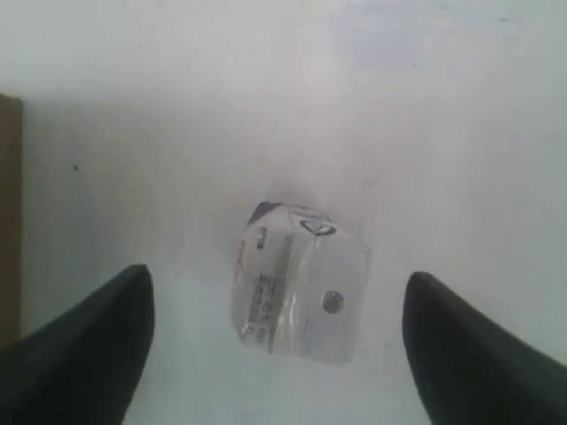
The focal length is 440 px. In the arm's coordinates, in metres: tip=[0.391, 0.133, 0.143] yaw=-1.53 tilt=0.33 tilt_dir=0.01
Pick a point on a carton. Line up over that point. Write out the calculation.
Carton: at (300, 283)
Going straight down, the gripper lands at: (278, 283)
Gap right in the picture ≈ 0.008 m
Gap up in the picture ≈ 0.001 m
Picture right, in the arm's axes = (cos(yaw), sin(yaw)) = (cos(-1.53), sin(-1.53)) = (0.041, -0.999)
Picture up, in the arm's axes = (-sin(yaw), cos(yaw)) = (0.999, 0.041)
Move = gap right · picture right + gap up · picture up = 0.008 · (0.041, -0.999) + 0.001 · (0.999, 0.041) = (0.001, -0.008) m
Target = tip + move = (0.391, 0.133) + (0.001, -0.008) = (0.392, 0.125) m
Length of the move = √(0.001² + (-0.008)²) = 0.008 m
Already lined up (within 0.02 m)? 0.008 < 0.02, so yes
